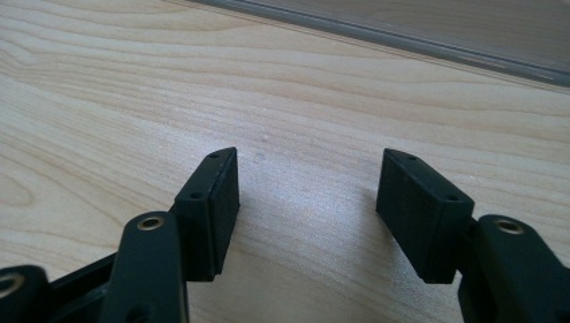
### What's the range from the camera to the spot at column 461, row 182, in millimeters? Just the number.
120

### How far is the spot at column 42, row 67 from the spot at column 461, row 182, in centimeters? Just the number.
20.5

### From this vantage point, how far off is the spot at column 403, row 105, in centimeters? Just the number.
13.8

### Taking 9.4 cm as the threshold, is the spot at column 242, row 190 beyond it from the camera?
Yep.

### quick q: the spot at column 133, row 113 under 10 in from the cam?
Yep.

